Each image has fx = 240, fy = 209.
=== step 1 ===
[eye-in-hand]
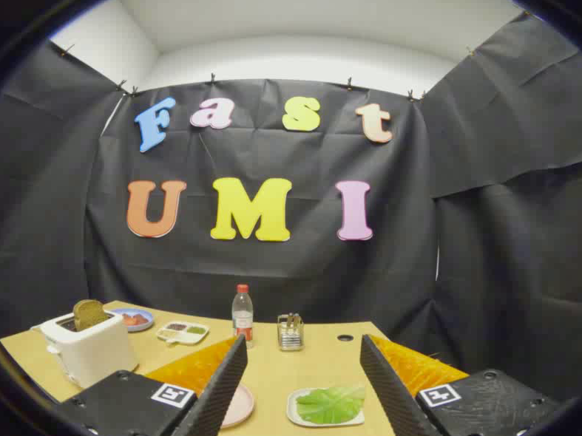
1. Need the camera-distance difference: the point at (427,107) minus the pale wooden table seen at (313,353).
17.6 in
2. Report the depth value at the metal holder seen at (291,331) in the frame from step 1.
24.9 in
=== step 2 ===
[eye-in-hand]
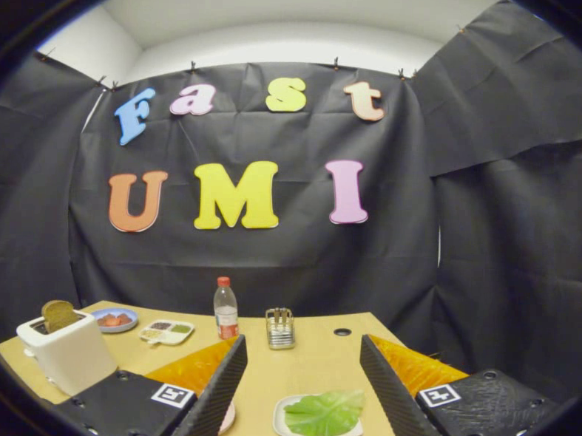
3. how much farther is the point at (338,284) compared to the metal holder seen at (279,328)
14.8 in
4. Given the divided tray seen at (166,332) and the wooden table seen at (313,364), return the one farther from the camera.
the divided tray
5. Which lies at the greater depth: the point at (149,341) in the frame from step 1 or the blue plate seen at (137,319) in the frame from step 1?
the blue plate seen at (137,319) in the frame from step 1
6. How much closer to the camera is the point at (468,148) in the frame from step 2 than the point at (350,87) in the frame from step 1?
17.6 in
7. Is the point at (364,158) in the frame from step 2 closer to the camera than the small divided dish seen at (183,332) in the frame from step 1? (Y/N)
N
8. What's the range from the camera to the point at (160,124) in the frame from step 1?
41.6 in
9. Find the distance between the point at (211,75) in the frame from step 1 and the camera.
43.2 in
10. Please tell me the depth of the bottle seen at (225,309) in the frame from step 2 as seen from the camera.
21.5 in
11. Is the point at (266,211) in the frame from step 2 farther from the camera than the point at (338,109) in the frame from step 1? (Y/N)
N
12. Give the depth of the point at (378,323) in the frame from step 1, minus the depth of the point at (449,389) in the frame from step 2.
36.5 in
